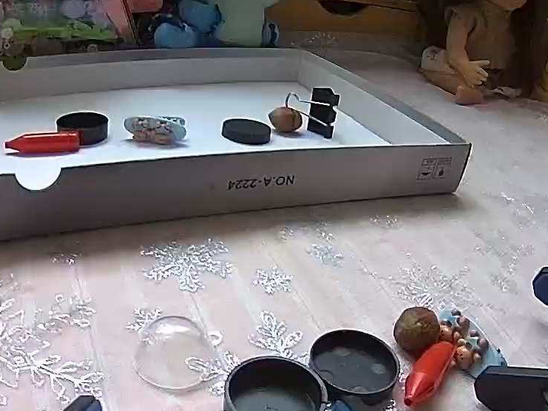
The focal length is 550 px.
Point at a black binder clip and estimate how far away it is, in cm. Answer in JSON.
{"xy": [323, 111], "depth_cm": 38.2}
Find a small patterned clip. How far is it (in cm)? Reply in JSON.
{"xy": [154, 127], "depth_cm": 33.6}
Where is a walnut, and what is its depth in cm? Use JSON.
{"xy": [417, 330], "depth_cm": 20.5}
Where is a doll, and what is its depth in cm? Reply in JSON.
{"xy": [493, 18], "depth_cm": 55.8}
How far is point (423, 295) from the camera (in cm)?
24.6
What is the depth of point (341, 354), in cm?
20.3
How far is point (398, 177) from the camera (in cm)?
31.2
